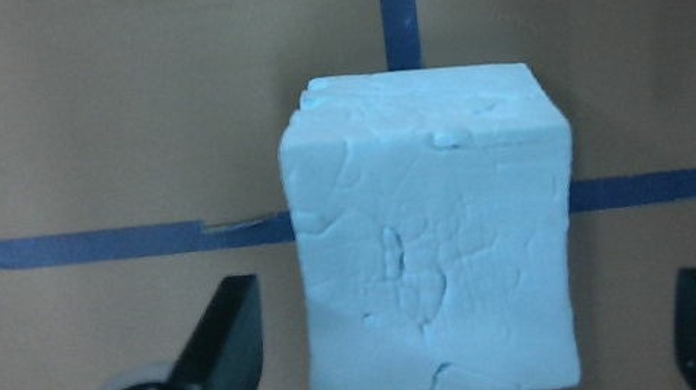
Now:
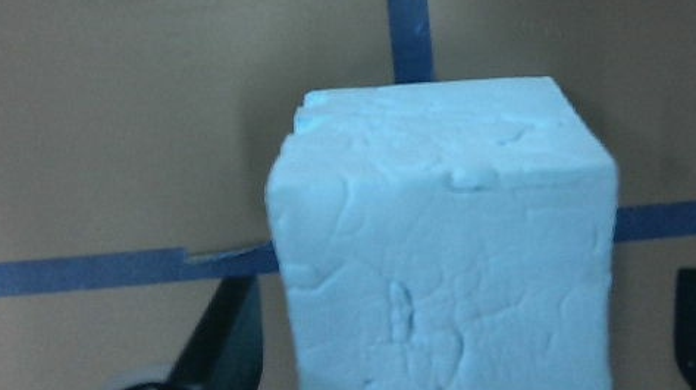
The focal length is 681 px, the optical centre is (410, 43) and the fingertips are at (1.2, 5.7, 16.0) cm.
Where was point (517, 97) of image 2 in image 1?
[493, 78]
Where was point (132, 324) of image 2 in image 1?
[155, 292]
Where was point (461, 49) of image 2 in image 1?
[446, 40]
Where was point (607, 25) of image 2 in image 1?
[574, 18]
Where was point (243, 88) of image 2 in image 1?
[255, 77]
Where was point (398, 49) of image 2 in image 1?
[390, 41]
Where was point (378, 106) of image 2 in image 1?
[372, 88]
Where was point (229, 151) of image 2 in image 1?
[243, 133]
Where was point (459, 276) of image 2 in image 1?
[441, 221]
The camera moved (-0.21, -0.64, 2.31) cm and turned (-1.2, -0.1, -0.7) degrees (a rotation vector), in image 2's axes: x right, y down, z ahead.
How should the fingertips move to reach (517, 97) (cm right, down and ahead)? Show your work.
In image 1: (493, 78)
Lens distortion: small
Corrected for the turn = (493, 78) rotated by (1.2, 0.1, 0.7) degrees = (494, 65)
Shift in y = 65 − 97 = -32 px
Pixels from centre = 65 − 43 = 22 px
Depth = (focal length × move down − pixels from centre × move ahead) ÷ shift = (681 × (-0.64) − 22 × 2.31) ÷ (-32) = (-435.84 − 50.82) ÷ (-32) = -486.66 ÷ (-32) = 15.2 cm
Right of the camera = (x − centre x) × depth ÷ focal length = (517 − 410) × 15.2 ÷ 681 = 2.4 cm
Down from the camera = (y − centre y) × depth ÷ focal length = (97 − 43) × 15.2 ÷ 681 = 1.2 cm
From the fingertips = (right, down, depth) − fingertips = (2.4, 1.2, 15.2) − (1.2, 5.7, 16.0) = (1.2, -4.5, -0.8) cm
Would closing now pinch that exact spot? no
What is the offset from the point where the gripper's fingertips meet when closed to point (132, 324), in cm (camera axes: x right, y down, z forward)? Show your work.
In image 1: (155, 292)
Lens distortion: small
Corrected for the turn = (155, 292) rotated by (1.2, 0.1, 0.7) degrees = (155, 273)
Shift in y = 273 − 324 = -51 px
Pixels from centre = 273 − 43 = 230 px
Depth = (focal length × move down − pixels from centre × move ahead) ÷ shift = (681 × (-0.64) − 230 × 2.31) ÷ (-51) = (-435.84 − 531.3) ÷ (-51) = -967.14 ÷ (-51) = 19.0 cm
Right of the camera = (x − centre x) × depth ÷ focal length = (132 − 410) × 19.0 ÷ 681 = -7.8 cm
Down from the camera = (y − centre y) × depth ÷ focal length = (324 − 43) × 19.0 ÷ 681 = 7.8 cm
From the fingertips = (right, down, depth) − fingertips = (-7.8, 7.8, 19.0) − (1.2, 5.7, 16.0) = (-9.0, 2.1, 3.0) cm
Would closing now pinch that exact spot? no
